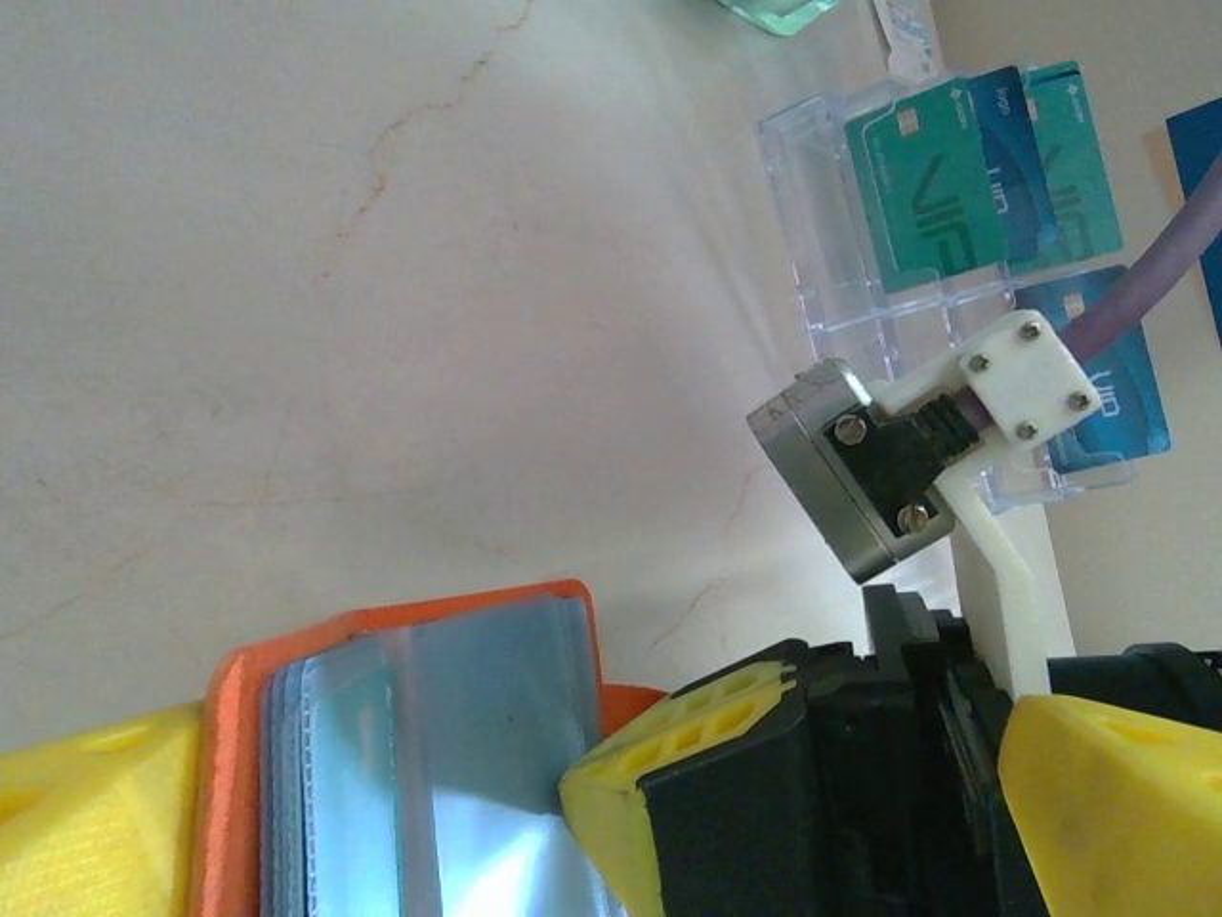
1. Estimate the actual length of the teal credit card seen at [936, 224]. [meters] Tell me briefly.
0.082 metres or so.
